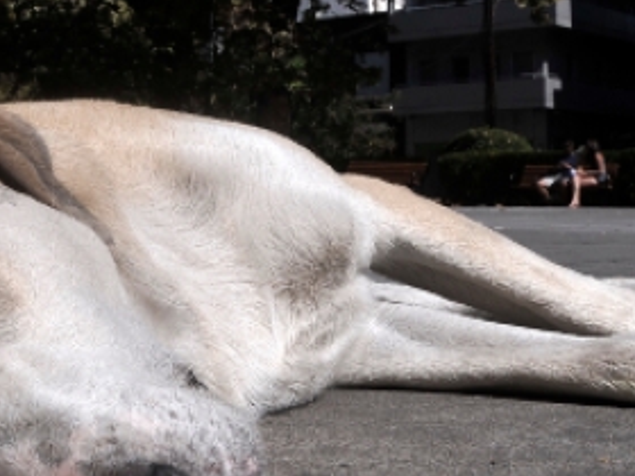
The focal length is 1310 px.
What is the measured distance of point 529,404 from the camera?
3256mm

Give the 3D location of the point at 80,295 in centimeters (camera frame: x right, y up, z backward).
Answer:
(-42, -10, -230)

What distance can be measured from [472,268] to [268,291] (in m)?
0.58

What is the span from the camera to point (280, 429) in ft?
9.88

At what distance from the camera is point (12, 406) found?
6.63ft

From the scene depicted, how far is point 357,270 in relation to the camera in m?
3.47

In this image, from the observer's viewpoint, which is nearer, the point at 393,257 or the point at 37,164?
the point at 37,164

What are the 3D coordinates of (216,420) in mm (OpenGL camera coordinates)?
(-153, -276, -1986)

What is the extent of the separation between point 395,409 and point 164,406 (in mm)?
1351

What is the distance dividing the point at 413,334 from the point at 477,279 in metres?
0.29

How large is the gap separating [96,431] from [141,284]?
0.90m

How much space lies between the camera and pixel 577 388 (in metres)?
3.24

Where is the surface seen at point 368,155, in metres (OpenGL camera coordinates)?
(1.26, 2.07, -32.68)

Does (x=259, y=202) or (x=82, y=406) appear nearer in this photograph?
(x=82, y=406)

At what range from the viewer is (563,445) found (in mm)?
2713

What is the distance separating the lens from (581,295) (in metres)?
3.48

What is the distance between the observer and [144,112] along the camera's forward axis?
3.53 meters

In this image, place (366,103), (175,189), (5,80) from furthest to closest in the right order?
(366,103), (5,80), (175,189)

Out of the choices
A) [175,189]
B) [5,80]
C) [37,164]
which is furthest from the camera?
[5,80]

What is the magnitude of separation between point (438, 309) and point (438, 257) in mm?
633

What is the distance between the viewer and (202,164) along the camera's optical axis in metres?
3.28

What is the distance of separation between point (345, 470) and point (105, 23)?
10449mm
